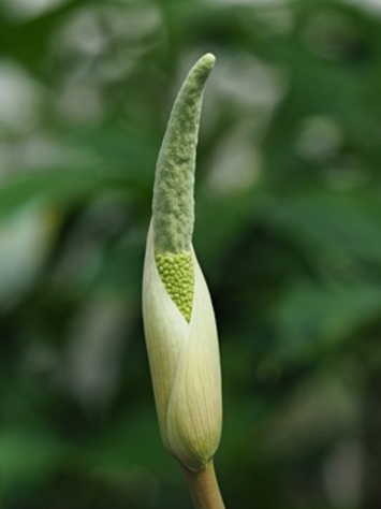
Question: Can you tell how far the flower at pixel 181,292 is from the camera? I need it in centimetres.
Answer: 80.1 centimetres or so.

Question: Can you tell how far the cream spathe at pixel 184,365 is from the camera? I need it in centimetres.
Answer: 80.6 centimetres or so.

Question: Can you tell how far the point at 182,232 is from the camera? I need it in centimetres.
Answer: 78.4 centimetres or so.

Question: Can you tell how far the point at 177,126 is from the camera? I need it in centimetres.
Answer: 75.7 centimetres or so.

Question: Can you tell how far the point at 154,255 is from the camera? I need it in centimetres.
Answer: 80.0 centimetres or so.

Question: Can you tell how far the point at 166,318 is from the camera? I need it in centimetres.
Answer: 79.8 centimetres or so.

